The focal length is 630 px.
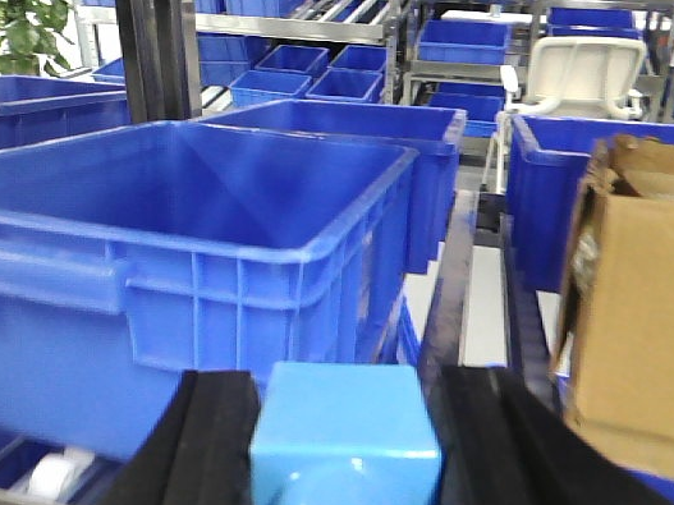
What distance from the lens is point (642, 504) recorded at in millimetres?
77

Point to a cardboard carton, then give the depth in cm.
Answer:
(661, 304), 40.0 cm

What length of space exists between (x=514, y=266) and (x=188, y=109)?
1.860 ft

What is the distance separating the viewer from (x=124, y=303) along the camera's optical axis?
0.36 m

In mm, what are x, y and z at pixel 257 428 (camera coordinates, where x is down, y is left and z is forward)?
(28, 12, 100)

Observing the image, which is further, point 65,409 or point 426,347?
point 426,347

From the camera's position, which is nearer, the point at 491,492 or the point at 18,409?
the point at 491,492

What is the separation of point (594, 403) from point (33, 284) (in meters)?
0.37

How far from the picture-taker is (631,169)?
669 millimetres

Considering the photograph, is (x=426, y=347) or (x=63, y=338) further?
(x=426, y=347)

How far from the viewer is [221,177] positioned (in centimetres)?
79.8

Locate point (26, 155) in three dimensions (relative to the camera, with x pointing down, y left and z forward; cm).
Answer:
(-8.4, 26.7, 54.9)

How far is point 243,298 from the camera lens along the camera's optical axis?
0.34 meters

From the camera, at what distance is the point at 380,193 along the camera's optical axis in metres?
0.49

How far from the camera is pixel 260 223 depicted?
2.641 ft

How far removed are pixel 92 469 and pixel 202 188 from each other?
1.431 feet

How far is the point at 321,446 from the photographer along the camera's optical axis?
0.10 m

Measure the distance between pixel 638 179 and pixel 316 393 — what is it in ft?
2.12
